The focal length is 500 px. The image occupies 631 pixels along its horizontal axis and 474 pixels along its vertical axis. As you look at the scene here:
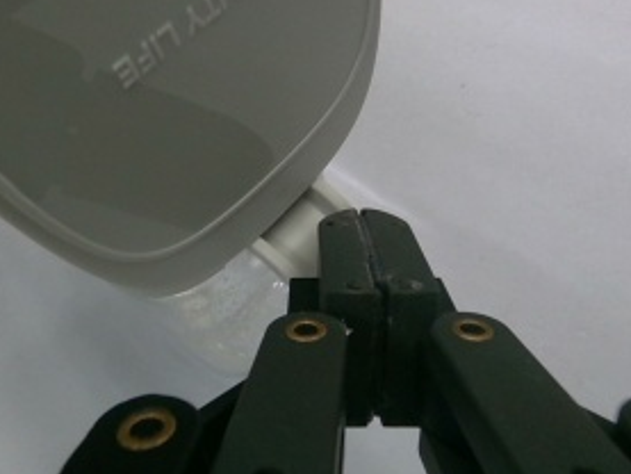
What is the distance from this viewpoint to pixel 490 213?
203 mm

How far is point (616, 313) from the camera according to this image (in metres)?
0.170

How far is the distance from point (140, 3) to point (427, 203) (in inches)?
6.45

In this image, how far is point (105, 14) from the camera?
6.3 cm

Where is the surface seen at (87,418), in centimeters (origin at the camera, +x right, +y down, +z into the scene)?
(-8.7, 6.9, 19.1)

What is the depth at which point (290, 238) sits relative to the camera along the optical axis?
111 mm

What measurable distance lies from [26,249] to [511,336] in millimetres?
248

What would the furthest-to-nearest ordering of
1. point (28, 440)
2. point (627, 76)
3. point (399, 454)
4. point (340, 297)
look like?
point (627, 76)
point (28, 440)
point (399, 454)
point (340, 297)

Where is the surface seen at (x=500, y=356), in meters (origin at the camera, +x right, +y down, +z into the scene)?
(0.025, 0.016, 0.066)

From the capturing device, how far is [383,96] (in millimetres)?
255

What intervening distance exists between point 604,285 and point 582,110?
0.090m

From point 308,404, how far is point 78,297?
198mm

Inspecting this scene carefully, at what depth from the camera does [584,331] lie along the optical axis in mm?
169

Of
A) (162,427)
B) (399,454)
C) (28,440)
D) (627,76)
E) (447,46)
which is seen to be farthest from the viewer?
(447,46)

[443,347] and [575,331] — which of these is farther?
[575,331]

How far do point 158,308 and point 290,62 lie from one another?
15.4cm

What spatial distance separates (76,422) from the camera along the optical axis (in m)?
0.191

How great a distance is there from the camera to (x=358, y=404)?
0.079m

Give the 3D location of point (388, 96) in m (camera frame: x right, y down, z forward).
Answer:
(0.038, -0.072, 0.254)

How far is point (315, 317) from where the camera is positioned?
2.95 inches

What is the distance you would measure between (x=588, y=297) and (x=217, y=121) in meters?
0.153

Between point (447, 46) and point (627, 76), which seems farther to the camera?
point (447, 46)

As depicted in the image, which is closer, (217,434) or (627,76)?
(217,434)
